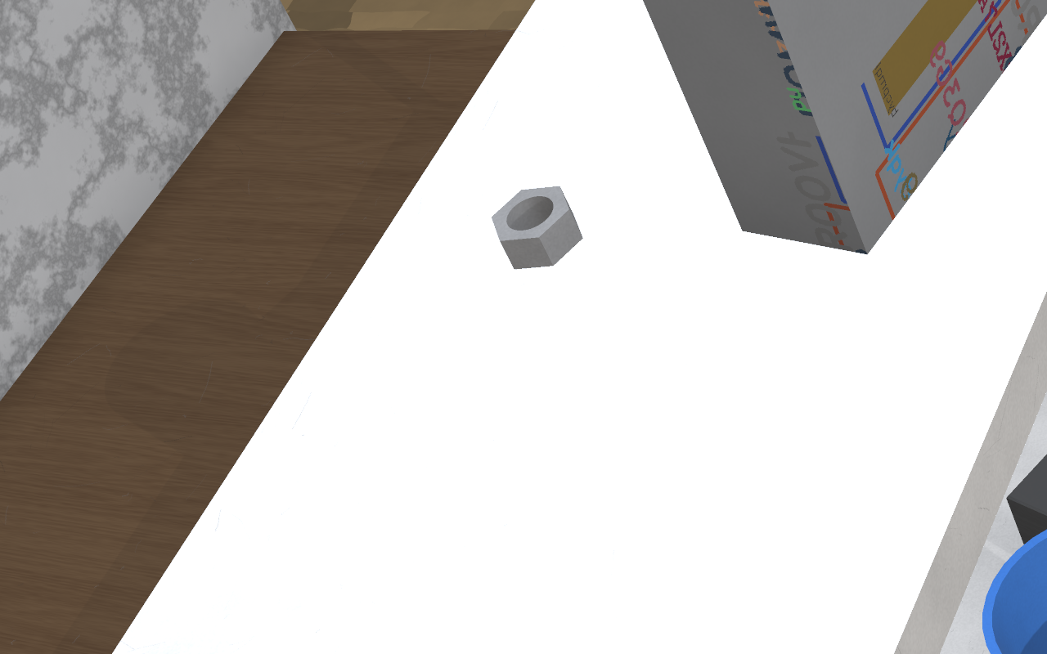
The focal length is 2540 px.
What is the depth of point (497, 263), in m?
0.65
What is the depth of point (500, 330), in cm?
62.9
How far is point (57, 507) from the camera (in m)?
1.61
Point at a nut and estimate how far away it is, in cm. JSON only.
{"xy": [536, 227], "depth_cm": 63.7}
